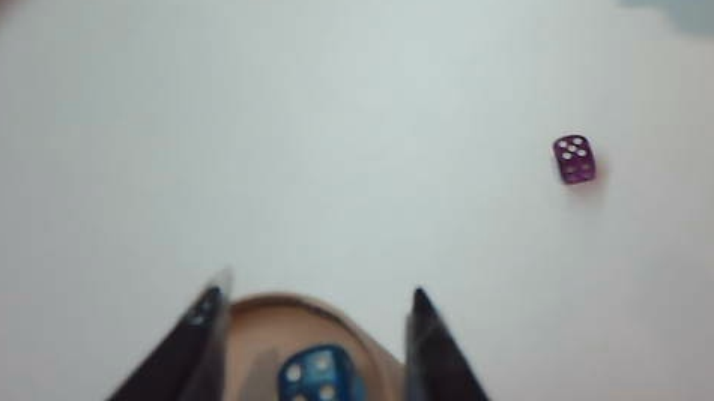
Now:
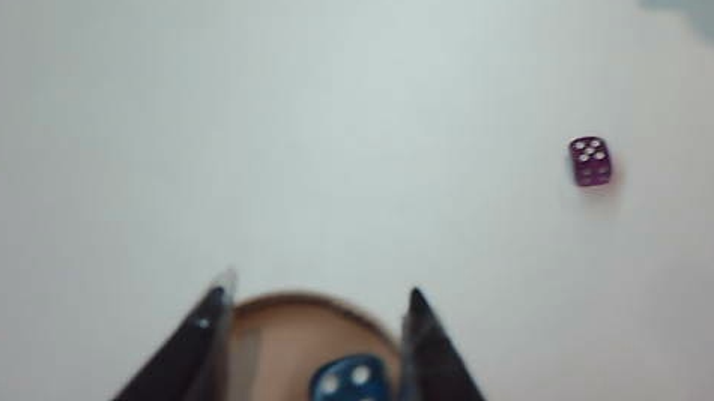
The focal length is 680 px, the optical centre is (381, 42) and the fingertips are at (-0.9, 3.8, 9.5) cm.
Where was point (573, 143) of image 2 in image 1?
[557, 142]
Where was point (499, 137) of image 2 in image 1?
[488, 140]
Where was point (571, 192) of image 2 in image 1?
[558, 190]
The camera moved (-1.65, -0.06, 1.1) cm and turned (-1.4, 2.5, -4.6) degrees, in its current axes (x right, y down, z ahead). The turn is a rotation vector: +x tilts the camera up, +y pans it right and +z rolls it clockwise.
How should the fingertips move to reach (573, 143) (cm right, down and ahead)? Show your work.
In image 1: (557, 142)
Lens distortion: small
Corrected for the turn = (557, 142) rotated by (1.4, -2.5, 4.6) degrees = (517, 137)
Shift in x = 517 - 573 = -56 px
Pixels from centre = 517 - 381 = 136 px
Depth = (focal length · move right - pixels from centre · move ahead) / shift = (680 · (-1.65) - 136 · 1.1) / (-56) = (-1122 - 149.6) / (-56) = -1271.6 / (-56) = 22.7 cm
Right of the camera = (x - centre x) · depth / focal length = (573 - 381) · 22.7 / 680 = 6.4 cm
Down from the camera = (y - centre y) · depth / focal length = (143 - 42) · 22.7 / 680 = 3.4 cm
From the fingertips = (right, down, depth) - fingertips = (6.4, 3.4, 22.7) - (-0.9, 3.8, 9.5) = (7.3, -0.4, 13.2) cm
Between the fingers? no
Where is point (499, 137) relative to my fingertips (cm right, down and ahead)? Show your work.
In image 1: (488, 140)
Lens distortion: small
Corrected for the turn = (488, 140) rotated by (1.4, -2.5, 4.6) degrees = (450, 130)
Shift in x = 450 - 499 = -49 px
Pixels from centre = 450 - 381 = 69 px
Depth = (focal length · move right - pixels from centre · move ahead) / shift = (680 · (-1.65) - 69 · 1.1) / (-49) = (-1122 - 75.9) / (-49) = -1197.9 / (-49) = 24.4 cm
Right of the camera = (x - centre x) · depth / focal length = (499 - 381) · 24.4 / 680 = 4.2 cm
Down from the camera = (y - centre y) · depth / focal length = (137 - 42) · 24.4 / 680 = 3.4 cm
From the fingertips = (right, down, depth) - fingertips = (4.2, 3.4, 24.4) - (-0.9, 3.8, 9.5) = (5.1, -0.4, 14.9) cm
Between the fingers? no
